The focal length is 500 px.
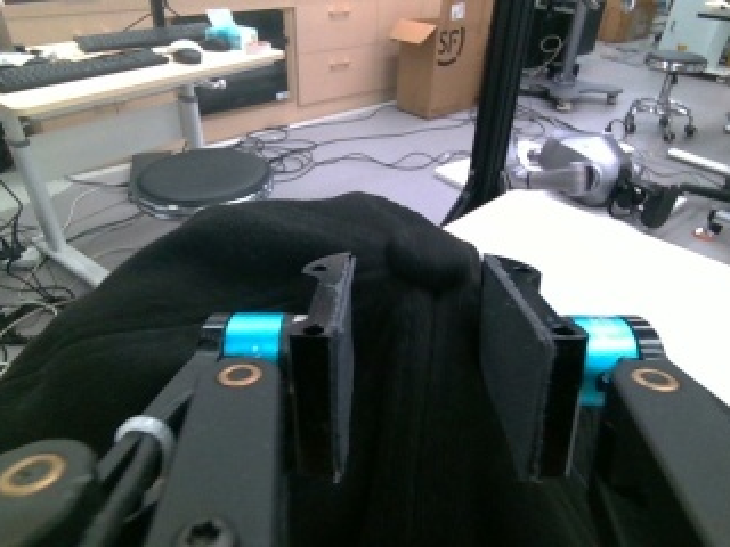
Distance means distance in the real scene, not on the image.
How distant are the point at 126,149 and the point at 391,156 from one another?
1.26m

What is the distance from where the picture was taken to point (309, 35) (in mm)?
2707

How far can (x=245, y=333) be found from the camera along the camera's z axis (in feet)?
0.26

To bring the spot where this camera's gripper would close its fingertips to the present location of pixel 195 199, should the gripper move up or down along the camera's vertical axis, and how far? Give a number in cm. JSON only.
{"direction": "up", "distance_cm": 16.5}

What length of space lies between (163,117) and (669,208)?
6.316ft

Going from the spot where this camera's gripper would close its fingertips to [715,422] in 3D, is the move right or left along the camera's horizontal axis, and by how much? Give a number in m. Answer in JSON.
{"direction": "right", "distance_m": 0.030}

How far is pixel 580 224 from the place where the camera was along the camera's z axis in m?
0.69

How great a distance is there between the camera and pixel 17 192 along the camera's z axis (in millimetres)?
2057

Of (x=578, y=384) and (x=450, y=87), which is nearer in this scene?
(x=578, y=384)

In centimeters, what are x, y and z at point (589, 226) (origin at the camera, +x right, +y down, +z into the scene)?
(31.5, -6.6, 68.9)

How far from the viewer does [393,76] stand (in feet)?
10.54

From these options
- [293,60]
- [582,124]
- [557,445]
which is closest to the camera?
[557,445]

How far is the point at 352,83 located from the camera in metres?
3.03

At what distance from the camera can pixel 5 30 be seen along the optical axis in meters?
1.40

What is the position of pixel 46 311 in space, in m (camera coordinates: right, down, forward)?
(-0.935, 0.111, 1.455)

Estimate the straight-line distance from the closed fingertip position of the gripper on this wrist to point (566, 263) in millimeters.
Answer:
540

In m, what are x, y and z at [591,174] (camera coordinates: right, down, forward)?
(0.883, -0.386, 1.911)

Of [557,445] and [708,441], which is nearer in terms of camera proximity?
[708,441]

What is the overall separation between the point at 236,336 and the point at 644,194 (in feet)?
7.05

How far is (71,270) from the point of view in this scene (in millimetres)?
1567

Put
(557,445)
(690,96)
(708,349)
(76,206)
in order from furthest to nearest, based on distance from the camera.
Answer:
(690,96) → (76,206) → (708,349) → (557,445)

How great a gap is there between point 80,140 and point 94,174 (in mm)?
703

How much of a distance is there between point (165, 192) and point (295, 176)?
1.25m

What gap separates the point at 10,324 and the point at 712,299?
1651mm

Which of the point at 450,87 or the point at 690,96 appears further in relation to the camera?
the point at 690,96

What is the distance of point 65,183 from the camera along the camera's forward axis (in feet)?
7.17

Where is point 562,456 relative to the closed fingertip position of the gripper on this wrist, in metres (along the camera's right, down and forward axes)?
(0.021, 0.022, -0.036)
